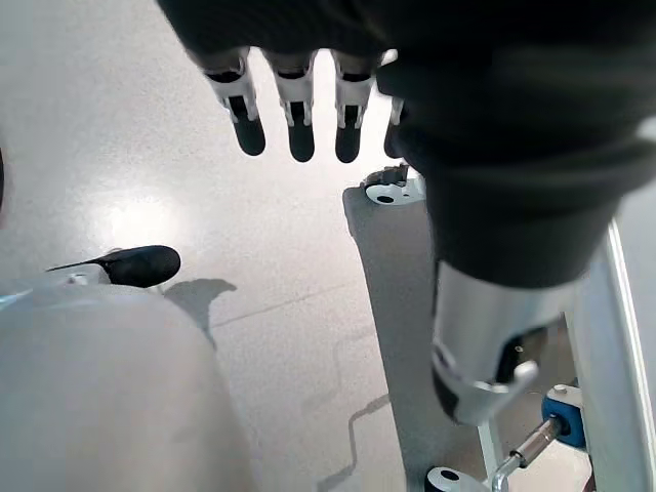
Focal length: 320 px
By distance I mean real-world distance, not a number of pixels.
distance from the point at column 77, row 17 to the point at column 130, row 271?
Around 489 mm, point to point.
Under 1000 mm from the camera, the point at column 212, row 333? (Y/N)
Y
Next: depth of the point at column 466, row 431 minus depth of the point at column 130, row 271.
It's 279 mm farther away.
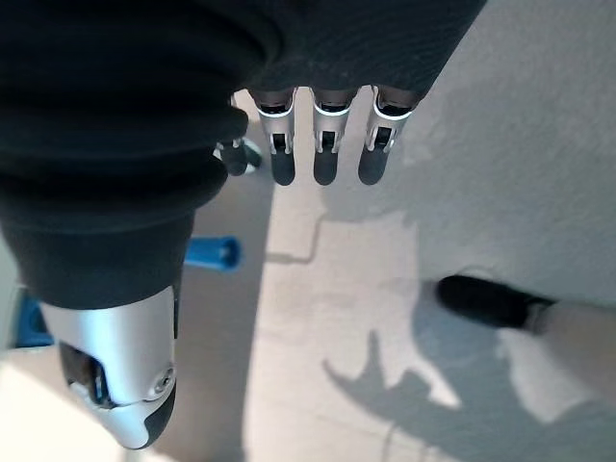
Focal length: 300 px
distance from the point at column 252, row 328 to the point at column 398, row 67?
Around 608 mm, point to point.
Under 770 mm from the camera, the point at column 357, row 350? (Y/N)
Y
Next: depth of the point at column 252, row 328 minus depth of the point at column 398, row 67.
It's 558 mm farther away.
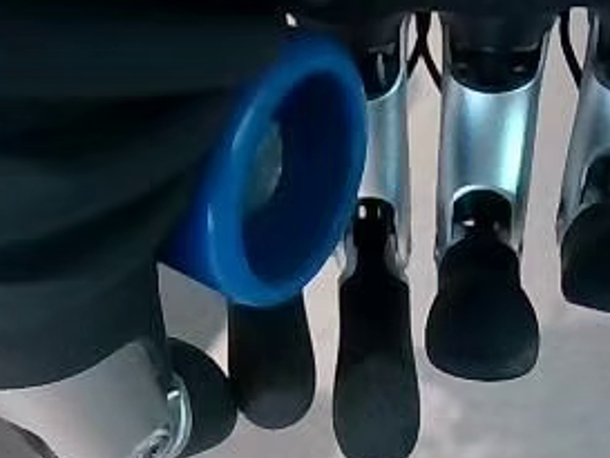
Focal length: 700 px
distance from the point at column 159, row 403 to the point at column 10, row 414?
Around 18 mm, point to point.
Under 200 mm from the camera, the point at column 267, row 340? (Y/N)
Y
